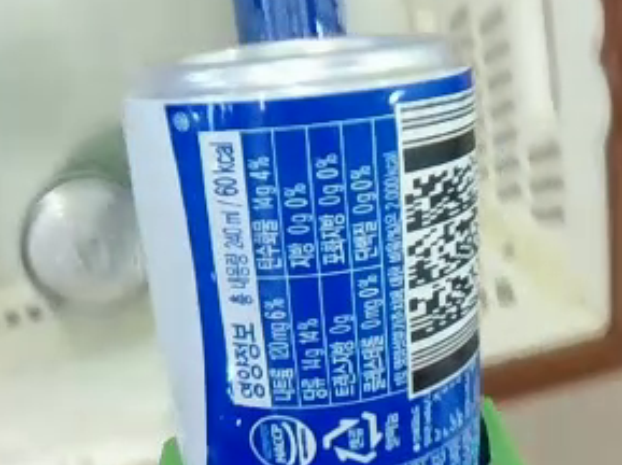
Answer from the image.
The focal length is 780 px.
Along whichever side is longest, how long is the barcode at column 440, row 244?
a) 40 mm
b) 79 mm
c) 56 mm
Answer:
a
